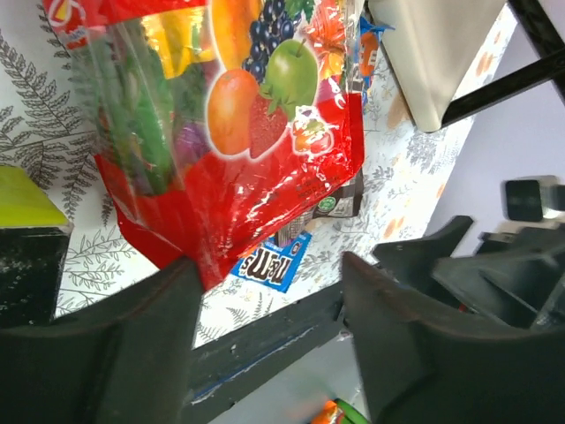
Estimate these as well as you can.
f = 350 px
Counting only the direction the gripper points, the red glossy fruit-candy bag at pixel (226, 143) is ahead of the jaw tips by 2.0 cm.
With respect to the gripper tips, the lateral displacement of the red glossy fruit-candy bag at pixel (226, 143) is 1.7 cm left.
